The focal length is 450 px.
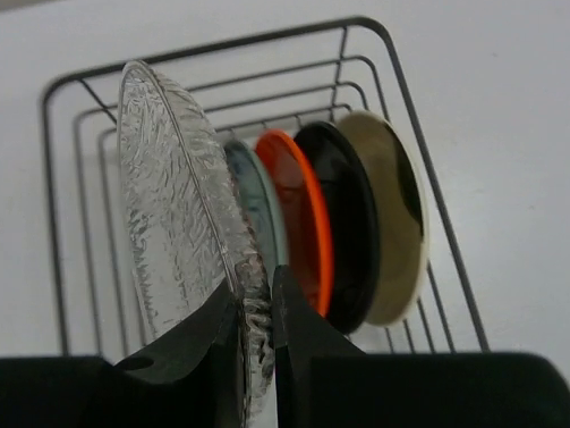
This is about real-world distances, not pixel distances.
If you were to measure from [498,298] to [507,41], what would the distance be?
25.1 cm

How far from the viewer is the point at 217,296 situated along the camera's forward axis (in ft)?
0.368

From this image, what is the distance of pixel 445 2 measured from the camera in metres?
0.452

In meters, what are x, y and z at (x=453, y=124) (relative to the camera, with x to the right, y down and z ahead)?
(0.157, -0.083, 0.419)

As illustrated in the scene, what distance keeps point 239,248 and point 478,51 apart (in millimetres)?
405

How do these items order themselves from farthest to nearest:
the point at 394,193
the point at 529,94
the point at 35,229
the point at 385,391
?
the point at 529,94, the point at 35,229, the point at 394,193, the point at 385,391

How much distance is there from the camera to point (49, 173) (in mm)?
295

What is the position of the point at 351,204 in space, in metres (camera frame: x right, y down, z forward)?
(0.039, -0.005, 0.266)

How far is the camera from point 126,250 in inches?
15.39

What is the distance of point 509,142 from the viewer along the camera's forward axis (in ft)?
1.360

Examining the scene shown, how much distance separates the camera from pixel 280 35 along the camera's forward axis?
31.8cm

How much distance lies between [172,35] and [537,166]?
36.9 cm

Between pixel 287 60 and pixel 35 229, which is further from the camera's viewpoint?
pixel 287 60

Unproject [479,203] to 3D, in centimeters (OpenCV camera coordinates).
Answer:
(17.3, -0.9, 40.0)

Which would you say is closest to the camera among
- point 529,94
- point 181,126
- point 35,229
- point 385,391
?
point 385,391

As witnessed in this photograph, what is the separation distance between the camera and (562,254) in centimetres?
38.8

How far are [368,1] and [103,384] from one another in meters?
0.487

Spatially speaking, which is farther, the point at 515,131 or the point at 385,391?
the point at 515,131

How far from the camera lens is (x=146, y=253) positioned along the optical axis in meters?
0.232

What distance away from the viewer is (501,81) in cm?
43.0

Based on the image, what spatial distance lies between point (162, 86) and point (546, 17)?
448 mm

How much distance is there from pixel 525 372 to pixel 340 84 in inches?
15.03

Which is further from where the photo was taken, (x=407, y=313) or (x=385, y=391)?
(x=407, y=313)
